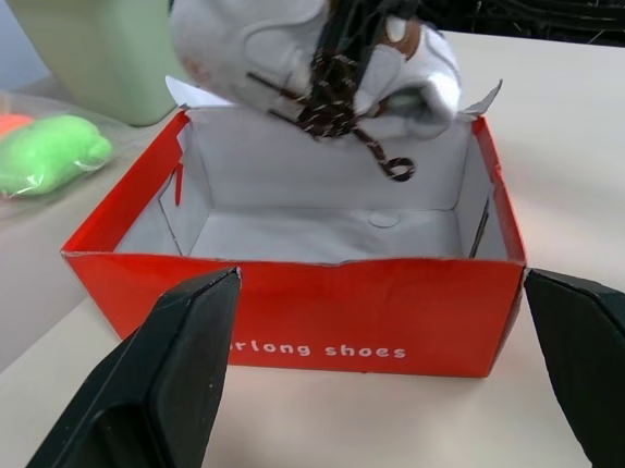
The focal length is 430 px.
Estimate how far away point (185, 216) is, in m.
0.287
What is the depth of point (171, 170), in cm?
26.9
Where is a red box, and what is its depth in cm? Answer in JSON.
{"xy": [374, 274], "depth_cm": 17.8}
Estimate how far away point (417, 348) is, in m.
0.209
